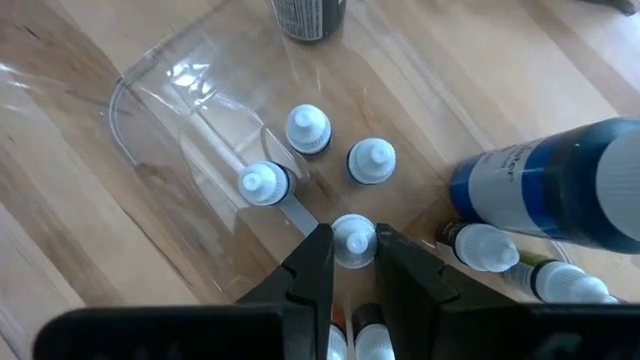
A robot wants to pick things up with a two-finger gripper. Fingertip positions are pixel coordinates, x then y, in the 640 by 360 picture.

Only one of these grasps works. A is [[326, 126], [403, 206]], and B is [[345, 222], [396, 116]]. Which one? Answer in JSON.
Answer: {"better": "B", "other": "blocked"}

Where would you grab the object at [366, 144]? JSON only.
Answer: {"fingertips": [[339, 216], [388, 116]]}

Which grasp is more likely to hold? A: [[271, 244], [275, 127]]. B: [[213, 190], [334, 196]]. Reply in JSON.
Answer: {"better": "B", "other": "blocked"}

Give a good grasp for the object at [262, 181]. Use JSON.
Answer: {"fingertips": [[220, 151], [327, 220]]}

